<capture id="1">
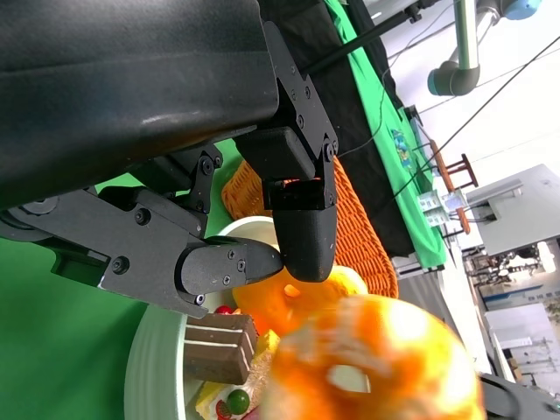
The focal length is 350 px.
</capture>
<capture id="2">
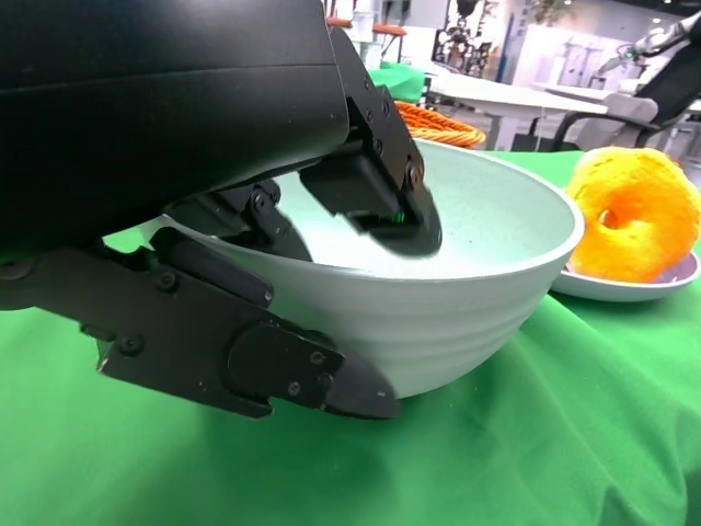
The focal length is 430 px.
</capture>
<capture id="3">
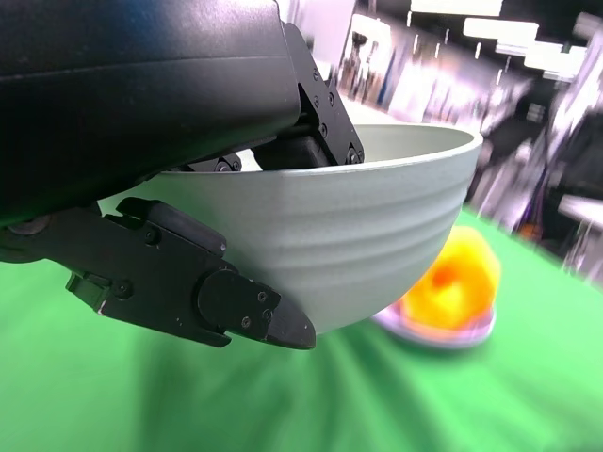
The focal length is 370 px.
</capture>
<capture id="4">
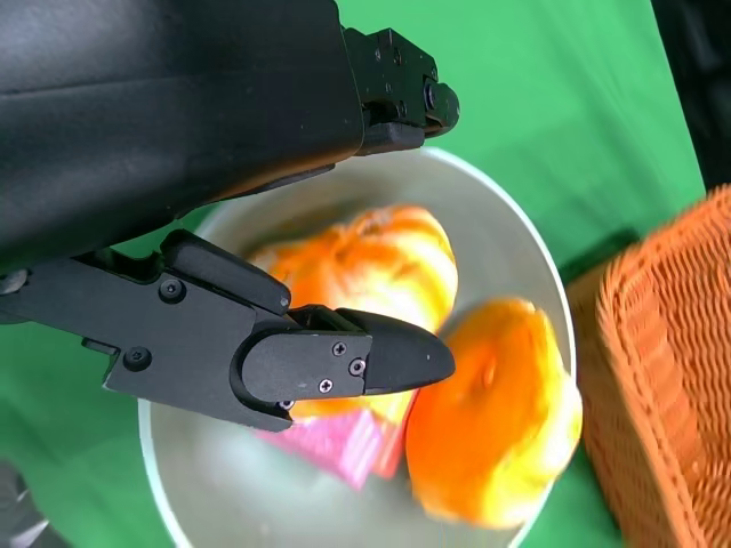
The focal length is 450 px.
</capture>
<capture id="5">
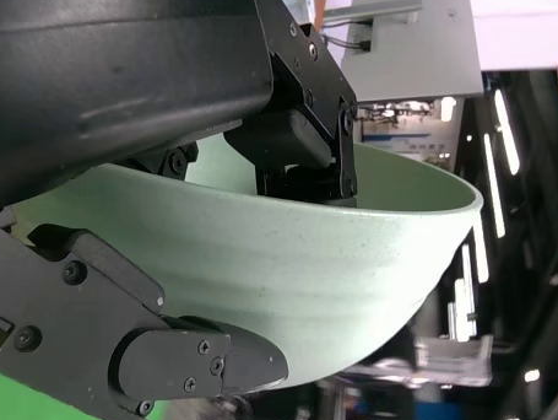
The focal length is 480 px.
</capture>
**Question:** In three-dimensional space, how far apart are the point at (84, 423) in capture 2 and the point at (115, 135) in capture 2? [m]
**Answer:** The distance is about 0.164 m.

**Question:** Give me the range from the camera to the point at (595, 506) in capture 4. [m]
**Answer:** 0.358 m or so.

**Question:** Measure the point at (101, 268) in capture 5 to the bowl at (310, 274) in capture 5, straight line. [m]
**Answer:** That's roughly 0.055 m.

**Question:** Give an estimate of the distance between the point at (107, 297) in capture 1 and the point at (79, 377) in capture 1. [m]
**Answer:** Somewhere around 0.050 m.

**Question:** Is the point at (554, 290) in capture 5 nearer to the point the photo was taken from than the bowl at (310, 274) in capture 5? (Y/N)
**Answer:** N

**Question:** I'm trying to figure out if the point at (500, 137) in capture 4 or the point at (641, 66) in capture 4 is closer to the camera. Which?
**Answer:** The point at (500, 137) in capture 4 is closer.

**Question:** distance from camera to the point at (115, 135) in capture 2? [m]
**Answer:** Approximately 0.063 m.

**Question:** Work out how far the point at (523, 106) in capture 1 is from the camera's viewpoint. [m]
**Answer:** Approximately 1.760 m.

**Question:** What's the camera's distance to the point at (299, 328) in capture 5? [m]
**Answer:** Looks like 0.140 m.

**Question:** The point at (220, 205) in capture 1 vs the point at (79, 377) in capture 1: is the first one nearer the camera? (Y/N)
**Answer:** N

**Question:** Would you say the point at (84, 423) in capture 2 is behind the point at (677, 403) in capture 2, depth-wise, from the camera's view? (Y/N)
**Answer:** N

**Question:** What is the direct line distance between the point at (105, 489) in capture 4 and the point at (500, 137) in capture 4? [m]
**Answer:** My estimate is 0.338 m.

